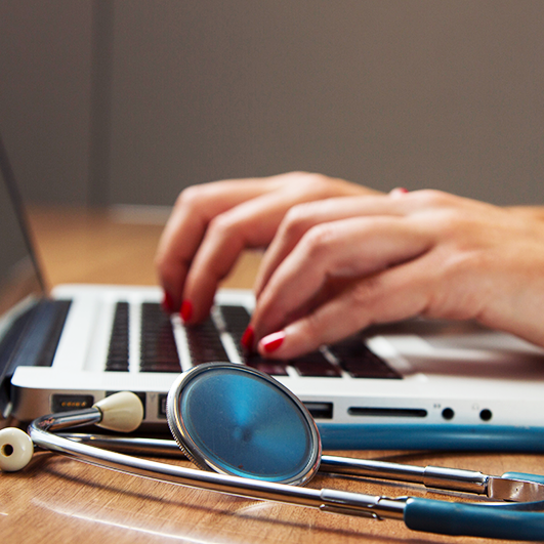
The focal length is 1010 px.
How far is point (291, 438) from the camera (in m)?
0.278
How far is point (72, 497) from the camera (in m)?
0.266
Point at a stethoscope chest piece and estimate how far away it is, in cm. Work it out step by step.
Location: (244, 424)
Edges: (170, 391), (318, 461)
Apparent span = sqrt((318 - 170)**2 + (461 - 391)**2) = 164 px
Physical span ~ 4.4 cm
Distance = focal length * physical span / apparent span = 1010 * 4.4 / 164 = 27.1 cm
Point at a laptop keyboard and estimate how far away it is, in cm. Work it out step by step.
Location: (215, 347)
Edges: (111, 335), (400, 374)
Apparent span = sqrt((400 - 111)**2 + (374 - 335)**2) = 292 px
Physical span ~ 10.6 cm
Distance = focal length * physical span / apparent span = 1010 * 10.6 / 292 = 36.7 cm
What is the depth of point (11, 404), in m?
0.305
